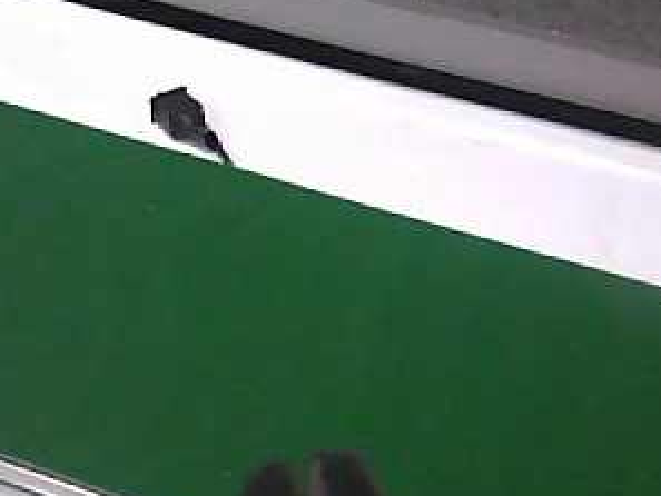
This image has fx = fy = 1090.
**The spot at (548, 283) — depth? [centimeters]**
roughly 38.8 centimeters

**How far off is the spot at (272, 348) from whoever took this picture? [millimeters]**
roughly 358 millimeters

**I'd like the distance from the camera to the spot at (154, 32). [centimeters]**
roughly 60.2 centimeters

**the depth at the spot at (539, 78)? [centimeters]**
roughly 56.7 centimeters

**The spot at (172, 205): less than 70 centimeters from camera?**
yes

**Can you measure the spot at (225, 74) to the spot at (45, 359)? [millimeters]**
roughly 269 millimeters

